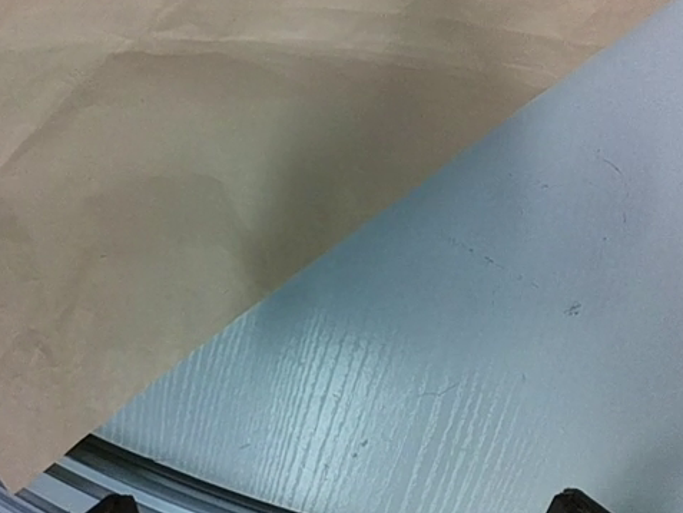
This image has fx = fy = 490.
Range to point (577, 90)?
182 millimetres
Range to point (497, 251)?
193 millimetres
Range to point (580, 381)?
194 millimetres
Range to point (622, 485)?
197 millimetres
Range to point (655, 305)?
187 millimetres
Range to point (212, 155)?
200 millimetres
